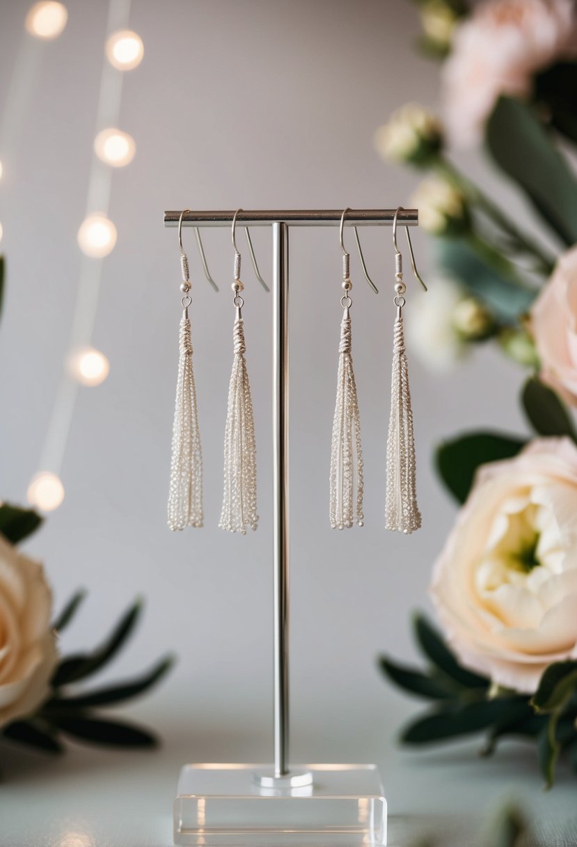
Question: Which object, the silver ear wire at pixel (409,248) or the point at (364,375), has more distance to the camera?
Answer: The point at (364,375).

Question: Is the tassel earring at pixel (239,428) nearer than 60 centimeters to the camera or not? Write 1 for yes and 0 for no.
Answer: 1

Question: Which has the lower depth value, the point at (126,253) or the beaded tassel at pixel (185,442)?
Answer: The beaded tassel at pixel (185,442).

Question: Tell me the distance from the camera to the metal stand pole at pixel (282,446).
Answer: 30.6 centimeters.

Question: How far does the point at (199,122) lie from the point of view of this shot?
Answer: 39.2 centimeters.

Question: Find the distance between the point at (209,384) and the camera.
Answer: 39.3 centimeters.

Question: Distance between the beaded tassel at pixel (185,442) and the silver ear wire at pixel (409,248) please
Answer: 7.0 centimeters.

